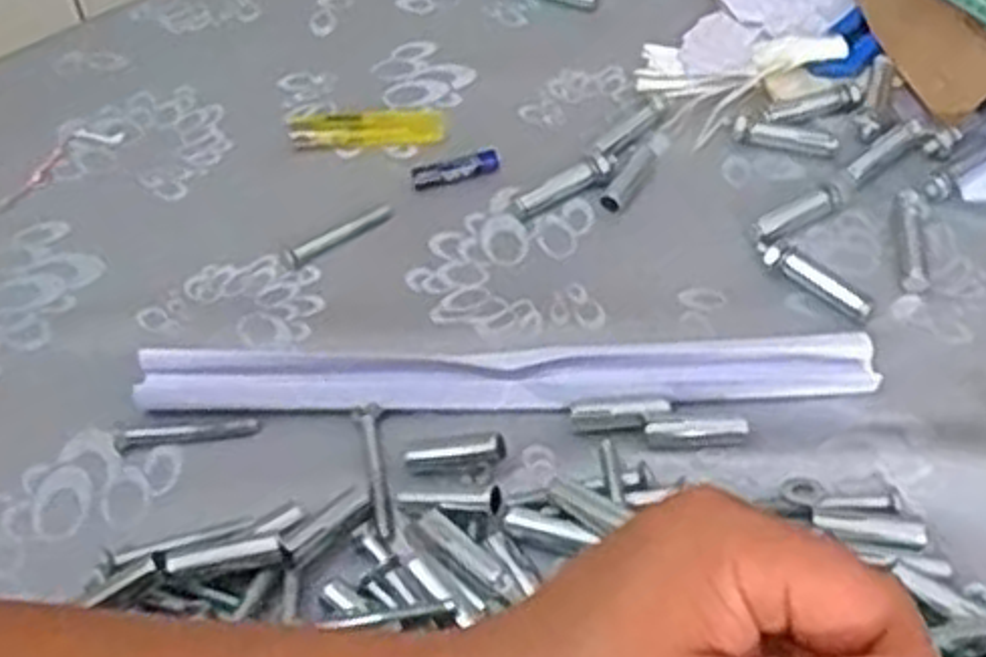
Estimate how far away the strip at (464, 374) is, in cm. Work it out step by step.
Endpoints: (138, 383), (877, 369)
Physical size ≈ 30.1 cm
Size in the image = sqrt((877 - 138)^2 + (383 - 369)^2) = 739 px
Focal length ≈ 1210 px
Depth = focal length * physical size / size in the image = 1210 * 30.1 / 739 = 49.3 cm
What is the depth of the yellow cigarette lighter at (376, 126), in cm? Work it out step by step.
Endpoints: (288, 132), (446, 127)
Physical size ≈ 7.9 cm
Size in the image = sqrt((446 - 288)^2 + (132 - 127)^2) = 158 px
Depth = focal length * physical size / size in the image = 1210 * 7.9 / 158 = 60.5 cm
